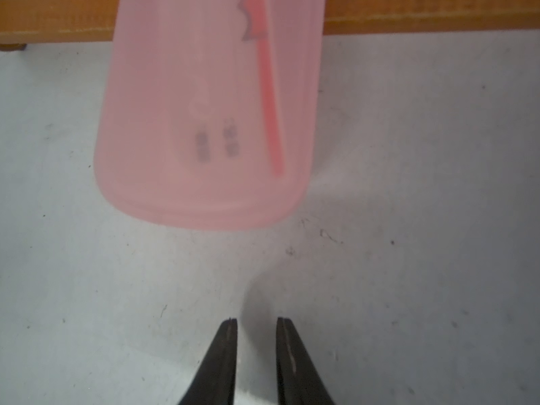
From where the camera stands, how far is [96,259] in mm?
122

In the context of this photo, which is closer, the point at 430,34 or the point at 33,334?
the point at 430,34

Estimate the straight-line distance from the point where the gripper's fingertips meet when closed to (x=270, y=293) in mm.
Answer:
16

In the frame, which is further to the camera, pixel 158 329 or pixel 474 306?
pixel 158 329

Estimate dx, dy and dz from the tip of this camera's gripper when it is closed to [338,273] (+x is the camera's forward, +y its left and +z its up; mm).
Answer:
(4, -34, 22)

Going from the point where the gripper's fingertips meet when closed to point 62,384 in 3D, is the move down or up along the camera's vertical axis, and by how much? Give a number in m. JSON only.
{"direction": "down", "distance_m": 0.043}

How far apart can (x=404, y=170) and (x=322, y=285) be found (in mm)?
57

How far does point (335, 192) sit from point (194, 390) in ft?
0.273

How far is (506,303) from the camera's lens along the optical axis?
0.088 m

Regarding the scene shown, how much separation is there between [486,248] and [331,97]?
0.275ft

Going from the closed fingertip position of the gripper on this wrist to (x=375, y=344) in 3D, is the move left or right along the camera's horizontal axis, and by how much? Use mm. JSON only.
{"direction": "right", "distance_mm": 47}

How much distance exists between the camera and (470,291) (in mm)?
90

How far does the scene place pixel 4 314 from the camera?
0.129 meters

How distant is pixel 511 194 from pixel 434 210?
0.027m

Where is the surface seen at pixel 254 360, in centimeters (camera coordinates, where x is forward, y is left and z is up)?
(10.2, 0.7, -6.6)

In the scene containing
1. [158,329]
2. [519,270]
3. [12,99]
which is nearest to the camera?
[519,270]

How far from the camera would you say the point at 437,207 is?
0.313 feet

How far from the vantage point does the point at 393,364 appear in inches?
3.63

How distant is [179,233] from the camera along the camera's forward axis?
0.375ft

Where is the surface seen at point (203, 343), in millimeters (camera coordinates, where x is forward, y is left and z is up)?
(107, 32, -63)

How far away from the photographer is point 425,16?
9.1 centimetres

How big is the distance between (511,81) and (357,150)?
6.2 centimetres

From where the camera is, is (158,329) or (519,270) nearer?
(519,270)

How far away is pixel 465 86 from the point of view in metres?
0.097

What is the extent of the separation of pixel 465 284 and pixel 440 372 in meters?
0.033

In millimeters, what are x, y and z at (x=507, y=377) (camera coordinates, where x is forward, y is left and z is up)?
(86, -85, -58)

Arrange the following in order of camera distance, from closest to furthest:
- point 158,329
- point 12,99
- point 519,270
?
point 519,270, point 158,329, point 12,99
